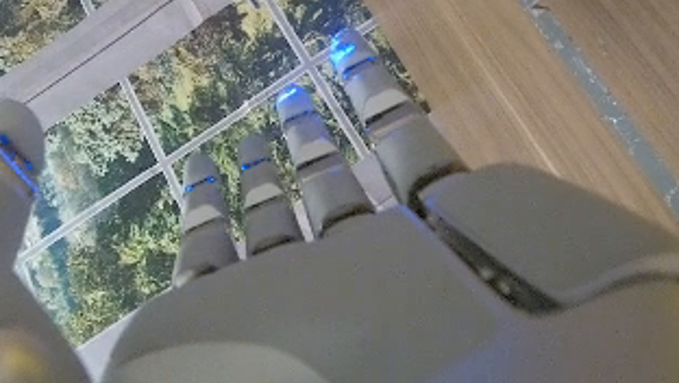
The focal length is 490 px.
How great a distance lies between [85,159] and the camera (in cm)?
53.1

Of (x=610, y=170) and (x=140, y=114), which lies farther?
(x=140, y=114)

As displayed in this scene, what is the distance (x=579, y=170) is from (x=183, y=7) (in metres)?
0.44

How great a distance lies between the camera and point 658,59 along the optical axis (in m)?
0.23

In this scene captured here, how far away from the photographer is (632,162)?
28.3cm

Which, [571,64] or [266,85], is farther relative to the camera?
[266,85]

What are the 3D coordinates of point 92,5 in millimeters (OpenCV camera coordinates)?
(-315, -217, 556)

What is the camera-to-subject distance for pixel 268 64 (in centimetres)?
54.5

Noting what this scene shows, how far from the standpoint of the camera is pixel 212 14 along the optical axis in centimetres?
55.2

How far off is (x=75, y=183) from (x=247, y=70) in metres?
0.23

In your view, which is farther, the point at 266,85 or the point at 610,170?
the point at 266,85

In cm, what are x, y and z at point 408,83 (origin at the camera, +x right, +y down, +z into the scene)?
(7.1, -11.2, 54.7)

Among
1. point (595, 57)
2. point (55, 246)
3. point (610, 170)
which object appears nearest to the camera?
point (595, 57)

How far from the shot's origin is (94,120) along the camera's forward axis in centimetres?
53.7

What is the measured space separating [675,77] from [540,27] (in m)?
0.08

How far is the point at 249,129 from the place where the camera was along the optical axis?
21.07 inches

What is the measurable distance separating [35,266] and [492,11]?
51.3 cm

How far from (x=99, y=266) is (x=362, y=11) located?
0.40 m

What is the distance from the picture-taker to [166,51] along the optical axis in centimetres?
54.7

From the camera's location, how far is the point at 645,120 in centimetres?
25.7

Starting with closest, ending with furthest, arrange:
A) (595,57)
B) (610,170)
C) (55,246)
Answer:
(595,57), (610,170), (55,246)

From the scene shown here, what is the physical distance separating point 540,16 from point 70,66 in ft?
1.70

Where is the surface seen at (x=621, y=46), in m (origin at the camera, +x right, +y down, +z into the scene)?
(0.126, -0.063, 0.242)
